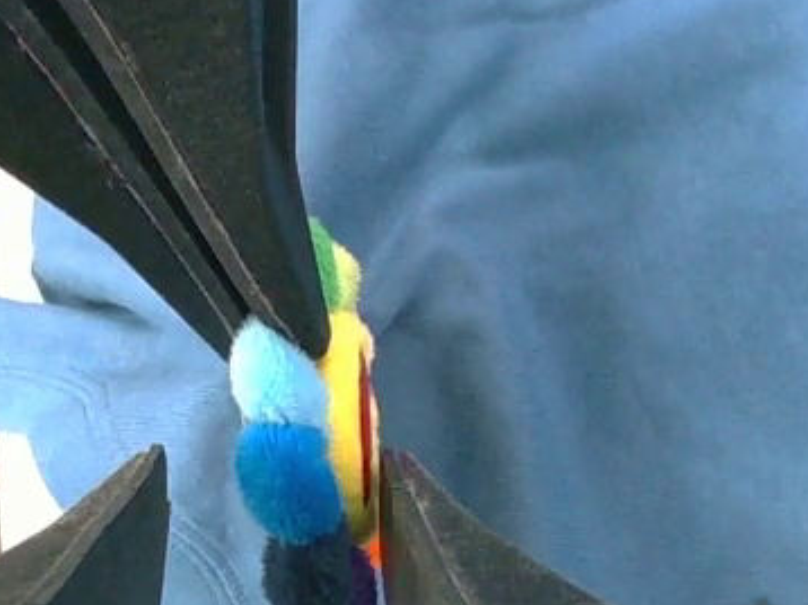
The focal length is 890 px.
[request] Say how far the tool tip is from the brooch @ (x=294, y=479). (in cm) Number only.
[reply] 3.2
